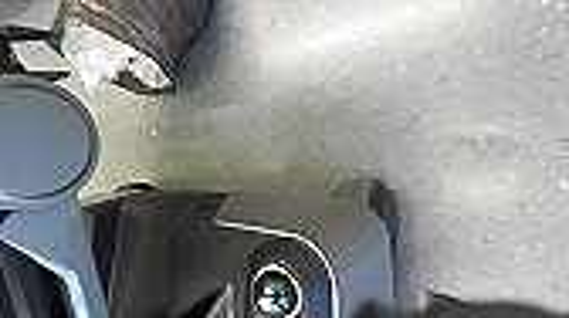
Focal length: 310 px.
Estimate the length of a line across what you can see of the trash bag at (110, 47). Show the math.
Physical size: about 26.4 cm
Opposite edges: (59, 47), (187, 47)
Size in pixels = 187 - 59 = 128 px
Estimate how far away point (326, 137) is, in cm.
55.7
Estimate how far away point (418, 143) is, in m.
0.48
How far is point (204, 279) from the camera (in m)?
0.35
